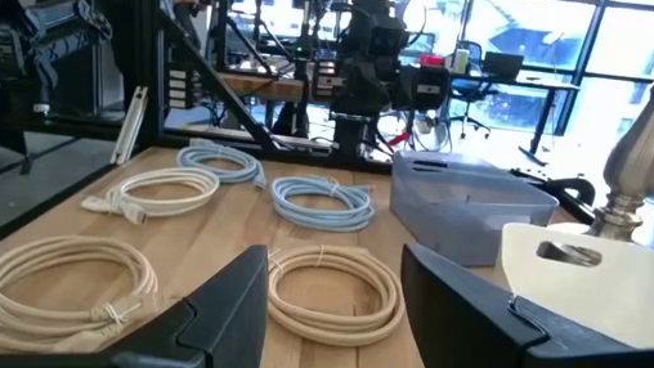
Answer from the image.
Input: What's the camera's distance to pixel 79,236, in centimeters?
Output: 40.5 centimetres
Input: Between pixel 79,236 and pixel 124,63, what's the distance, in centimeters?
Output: 43.6 centimetres
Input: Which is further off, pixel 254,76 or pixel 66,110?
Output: Pixel 254,76
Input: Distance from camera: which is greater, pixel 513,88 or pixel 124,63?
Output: Pixel 513,88
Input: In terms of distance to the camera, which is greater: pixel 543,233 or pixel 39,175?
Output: Pixel 39,175
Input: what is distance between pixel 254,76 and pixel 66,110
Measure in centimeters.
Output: 101.3 centimetres
